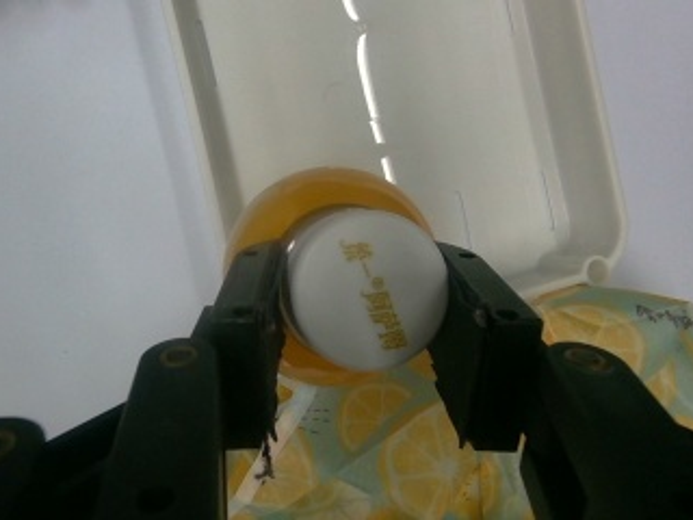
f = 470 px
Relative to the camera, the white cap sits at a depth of 9.2cm.
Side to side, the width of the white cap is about 3.1cm.
